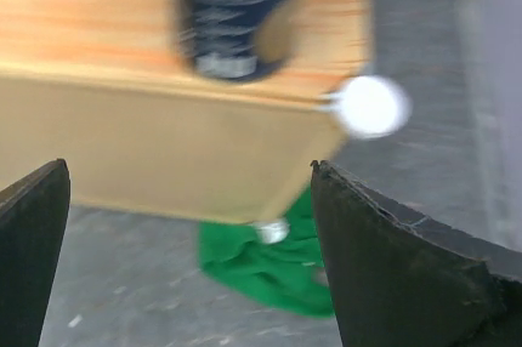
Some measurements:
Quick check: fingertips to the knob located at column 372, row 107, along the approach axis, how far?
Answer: Approx. 8.5 centimeters.
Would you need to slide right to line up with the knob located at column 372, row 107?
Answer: Yep.
